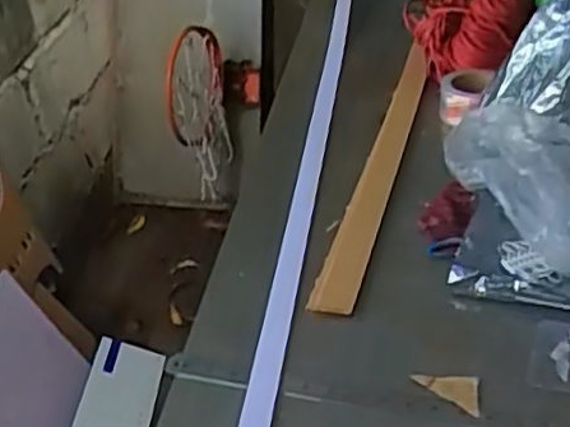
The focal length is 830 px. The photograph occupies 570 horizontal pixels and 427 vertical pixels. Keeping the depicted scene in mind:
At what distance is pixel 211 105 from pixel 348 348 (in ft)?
4.830

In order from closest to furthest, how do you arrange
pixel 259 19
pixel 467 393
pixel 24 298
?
pixel 467 393 < pixel 24 298 < pixel 259 19

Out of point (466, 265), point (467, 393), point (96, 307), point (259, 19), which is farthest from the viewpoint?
point (259, 19)

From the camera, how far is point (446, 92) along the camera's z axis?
1243 millimetres

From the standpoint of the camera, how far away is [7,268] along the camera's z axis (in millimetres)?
1792

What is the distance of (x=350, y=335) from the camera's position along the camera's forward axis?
33.63 inches

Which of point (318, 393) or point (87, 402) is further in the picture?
point (87, 402)

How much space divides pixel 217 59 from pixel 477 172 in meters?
1.337

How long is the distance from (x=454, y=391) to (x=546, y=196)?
0.254 metres

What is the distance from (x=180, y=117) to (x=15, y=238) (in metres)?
0.486

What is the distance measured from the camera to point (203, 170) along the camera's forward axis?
221.5 centimetres

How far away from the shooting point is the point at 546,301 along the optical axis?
0.860 m

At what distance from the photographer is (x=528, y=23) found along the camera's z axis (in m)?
1.093

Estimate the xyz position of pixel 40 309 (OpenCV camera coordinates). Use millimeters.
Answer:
(-528, 210, 1837)

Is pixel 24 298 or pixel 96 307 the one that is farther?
pixel 96 307

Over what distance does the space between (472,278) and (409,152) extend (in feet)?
1.422

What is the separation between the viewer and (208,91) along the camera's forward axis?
218.9cm

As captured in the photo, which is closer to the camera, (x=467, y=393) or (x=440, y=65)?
(x=467, y=393)

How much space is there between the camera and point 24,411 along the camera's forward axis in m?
1.776

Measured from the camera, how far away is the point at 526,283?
0.878 metres

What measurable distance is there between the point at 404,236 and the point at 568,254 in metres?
0.203

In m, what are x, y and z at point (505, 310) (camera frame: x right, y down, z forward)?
(0.237, 0.104, 0.866)

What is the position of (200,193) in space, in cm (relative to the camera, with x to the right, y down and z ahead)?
(-23.2, -5.4, 236.5)
